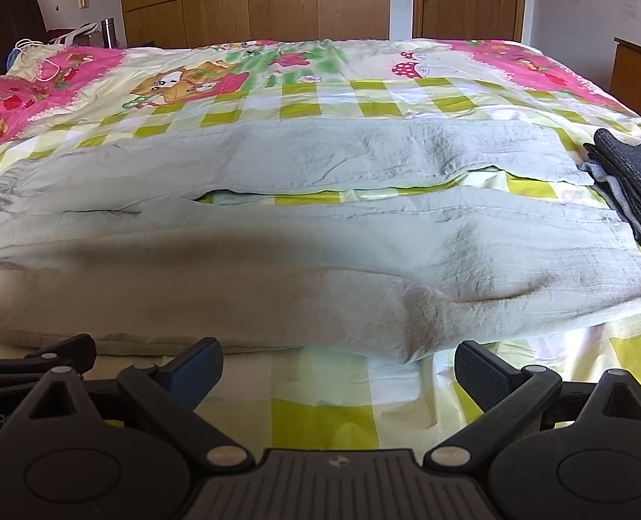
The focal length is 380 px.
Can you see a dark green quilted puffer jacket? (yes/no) No
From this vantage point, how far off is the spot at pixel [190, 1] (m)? Roughly 1.82 m
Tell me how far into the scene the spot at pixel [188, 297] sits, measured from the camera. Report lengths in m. Roughly 0.22 m
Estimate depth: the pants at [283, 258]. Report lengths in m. Roughly 0.25 m
